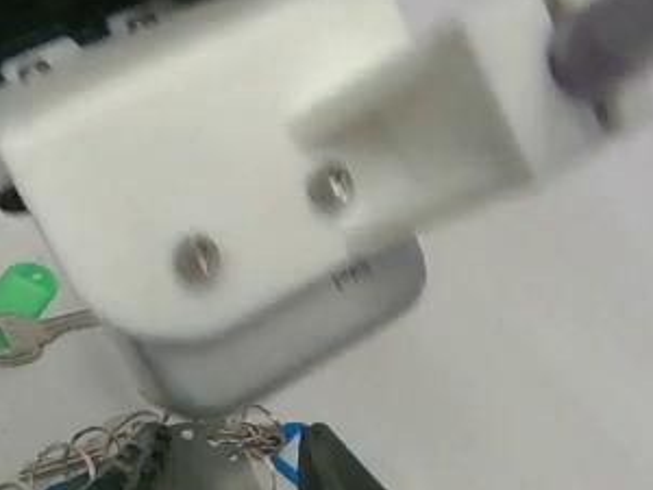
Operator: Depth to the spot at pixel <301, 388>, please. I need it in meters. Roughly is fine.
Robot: That's 0.34 meters.
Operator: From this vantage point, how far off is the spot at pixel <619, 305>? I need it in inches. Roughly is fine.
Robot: About 17 inches from the camera.
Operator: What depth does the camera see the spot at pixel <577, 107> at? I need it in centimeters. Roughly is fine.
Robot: Roughly 10 centimeters.
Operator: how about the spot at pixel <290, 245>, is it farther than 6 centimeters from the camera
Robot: yes
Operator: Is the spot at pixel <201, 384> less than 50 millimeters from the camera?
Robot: no
